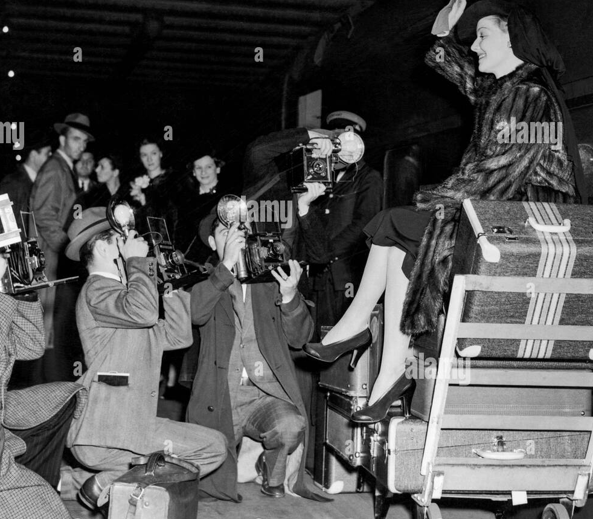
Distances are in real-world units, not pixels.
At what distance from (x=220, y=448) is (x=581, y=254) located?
2098mm

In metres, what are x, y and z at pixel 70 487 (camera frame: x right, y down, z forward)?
(-1.24, 1.26, 4.65)

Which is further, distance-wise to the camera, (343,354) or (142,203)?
(142,203)

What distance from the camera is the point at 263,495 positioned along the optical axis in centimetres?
476

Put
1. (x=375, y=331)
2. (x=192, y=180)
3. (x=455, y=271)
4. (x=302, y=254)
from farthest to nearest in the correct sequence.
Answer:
(x=192, y=180)
(x=302, y=254)
(x=375, y=331)
(x=455, y=271)

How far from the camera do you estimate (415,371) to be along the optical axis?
379 cm

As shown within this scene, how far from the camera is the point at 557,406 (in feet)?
12.0

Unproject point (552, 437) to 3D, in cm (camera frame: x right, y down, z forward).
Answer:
(107, 75, 361)

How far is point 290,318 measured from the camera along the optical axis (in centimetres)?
488

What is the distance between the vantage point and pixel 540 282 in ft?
10.8

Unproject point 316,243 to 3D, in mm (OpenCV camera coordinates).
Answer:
(124, -100, 5369)

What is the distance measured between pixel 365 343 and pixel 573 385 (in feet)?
3.50

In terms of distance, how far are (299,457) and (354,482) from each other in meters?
0.42

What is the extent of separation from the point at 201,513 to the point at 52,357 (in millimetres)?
2438

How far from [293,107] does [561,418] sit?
183 inches

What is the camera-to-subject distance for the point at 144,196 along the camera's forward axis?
701 centimetres

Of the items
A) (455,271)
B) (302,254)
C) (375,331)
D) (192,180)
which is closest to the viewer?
(455,271)

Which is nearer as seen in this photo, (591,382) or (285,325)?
(591,382)

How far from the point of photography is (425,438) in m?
3.57

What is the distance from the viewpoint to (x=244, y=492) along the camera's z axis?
4.84 m

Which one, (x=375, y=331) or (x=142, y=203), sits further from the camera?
(x=142, y=203)

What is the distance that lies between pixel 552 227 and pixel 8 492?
8.30 feet

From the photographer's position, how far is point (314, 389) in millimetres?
5444
